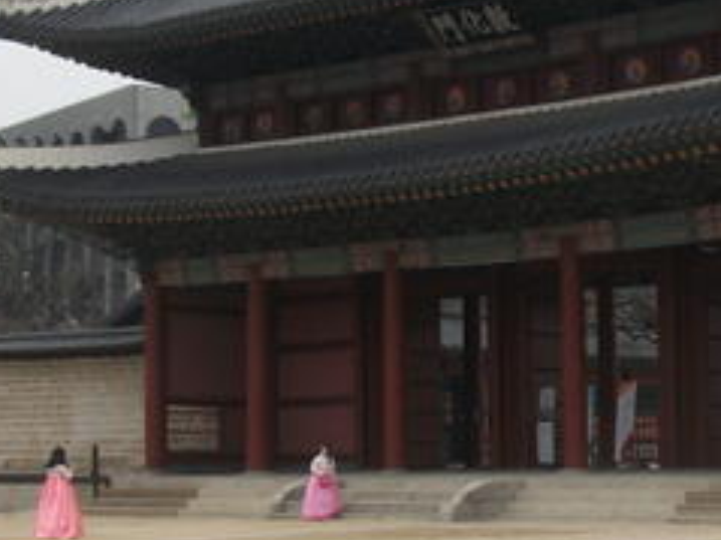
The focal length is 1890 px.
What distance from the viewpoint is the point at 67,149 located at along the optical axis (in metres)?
39.9

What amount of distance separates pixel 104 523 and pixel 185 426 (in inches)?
268

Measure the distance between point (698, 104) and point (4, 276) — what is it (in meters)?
56.8

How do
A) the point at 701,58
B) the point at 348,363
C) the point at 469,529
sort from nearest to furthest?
the point at 469,529 → the point at 701,58 → the point at 348,363

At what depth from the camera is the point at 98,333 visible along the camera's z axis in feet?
131

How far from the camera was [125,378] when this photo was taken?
3871 centimetres

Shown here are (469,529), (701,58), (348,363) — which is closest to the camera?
(469,529)

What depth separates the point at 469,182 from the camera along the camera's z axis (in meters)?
29.3

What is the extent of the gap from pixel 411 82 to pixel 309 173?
9.71 ft

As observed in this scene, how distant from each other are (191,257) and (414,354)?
466cm

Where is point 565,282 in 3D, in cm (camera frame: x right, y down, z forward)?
(325, 20, 3003)

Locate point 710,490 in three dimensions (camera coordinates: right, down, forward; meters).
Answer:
(4.71, 2.99, 25.37)

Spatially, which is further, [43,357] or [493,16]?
[43,357]

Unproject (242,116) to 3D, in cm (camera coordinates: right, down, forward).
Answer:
(-234, -310, 3855)

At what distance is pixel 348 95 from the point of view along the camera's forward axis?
1438 inches

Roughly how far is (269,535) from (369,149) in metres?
11.1

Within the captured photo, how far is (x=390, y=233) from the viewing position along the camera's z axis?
33.0 meters

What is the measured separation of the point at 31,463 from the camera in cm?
4020

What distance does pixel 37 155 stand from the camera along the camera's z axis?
131ft

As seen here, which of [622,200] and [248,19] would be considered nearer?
[622,200]

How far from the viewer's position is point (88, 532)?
2768 centimetres

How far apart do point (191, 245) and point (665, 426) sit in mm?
10171
